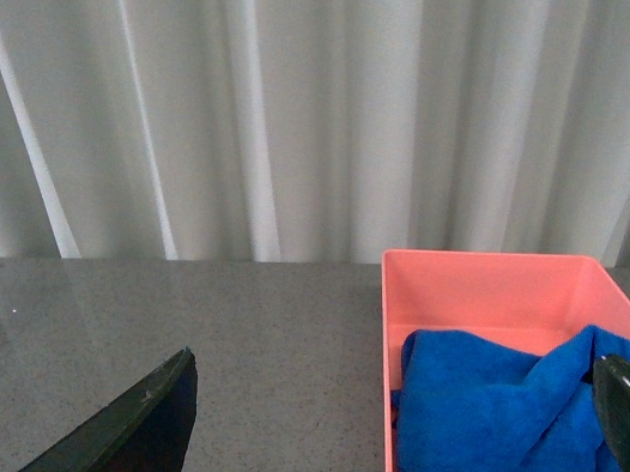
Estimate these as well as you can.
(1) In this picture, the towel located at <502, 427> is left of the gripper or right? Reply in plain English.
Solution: From the hand's current position, the towel located at <502, 427> is to the right.
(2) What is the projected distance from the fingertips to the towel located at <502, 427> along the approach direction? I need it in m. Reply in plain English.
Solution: Only counting the approach direction, the towel located at <502, 427> is forward of the fingertip plane by 0.185 m.
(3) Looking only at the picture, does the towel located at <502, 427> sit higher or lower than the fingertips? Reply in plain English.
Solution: In the picture, the towel located at <502, 427> appears lower than the fingertips.
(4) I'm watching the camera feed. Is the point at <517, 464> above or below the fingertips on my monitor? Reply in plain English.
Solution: The point at <517, 464> appears below the fingertips in the 2D image.
